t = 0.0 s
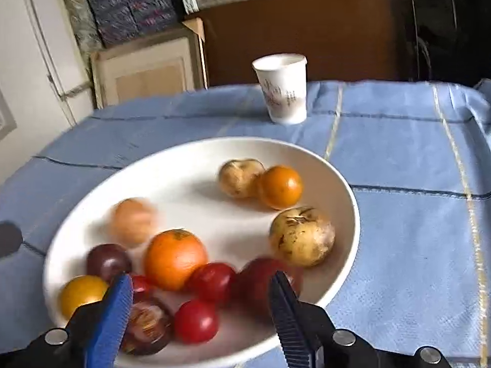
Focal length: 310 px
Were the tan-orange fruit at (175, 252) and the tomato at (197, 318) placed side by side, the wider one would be the tan-orange fruit.
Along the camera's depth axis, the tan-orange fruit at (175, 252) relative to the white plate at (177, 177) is closer.
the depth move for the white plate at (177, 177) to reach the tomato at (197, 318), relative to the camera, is closer
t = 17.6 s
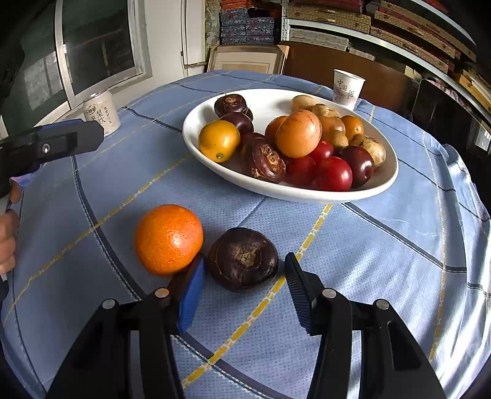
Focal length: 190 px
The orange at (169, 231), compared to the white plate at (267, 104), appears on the left side in the image.
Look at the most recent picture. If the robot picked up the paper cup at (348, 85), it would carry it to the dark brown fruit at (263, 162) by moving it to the left in the frame.
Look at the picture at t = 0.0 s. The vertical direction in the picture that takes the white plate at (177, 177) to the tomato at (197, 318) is down.
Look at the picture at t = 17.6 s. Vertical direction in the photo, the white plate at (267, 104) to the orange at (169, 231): down.
